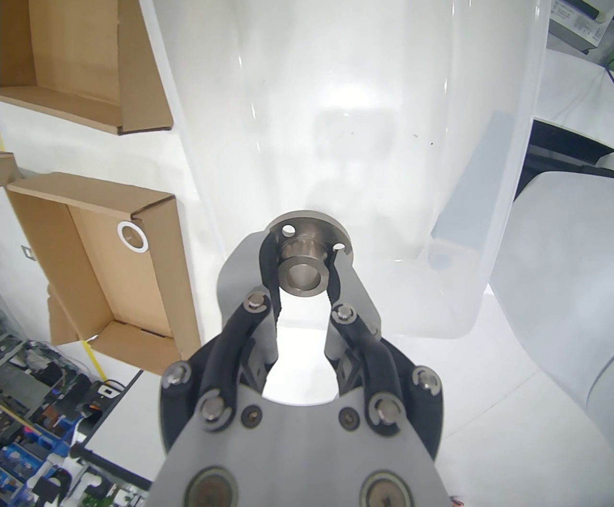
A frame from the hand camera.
Q1. distance camera the grey metal flanged bushing near <301, 274>
(Unit: cm)
A1. 13 cm

Q2. distance camera the surface at <530, 333>
(Unit: cm)
A2. 20 cm

Q3. distance camera the bin near <480, 191>
(Unit: cm)
A3. 20 cm

Q4. distance camera the surface at <134, 383>
(Unit: cm)
A4. 73 cm

Q5. distance camera the surface at <63, 382>
(Unit: cm)
A5. 265 cm

Q6. distance camera the surface at <187, 122>
(Unit: cm)
A6. 23 cm

Q7. How far away from the viewer does the surface at <289, 261> sit in cm?
A7. 12 cm

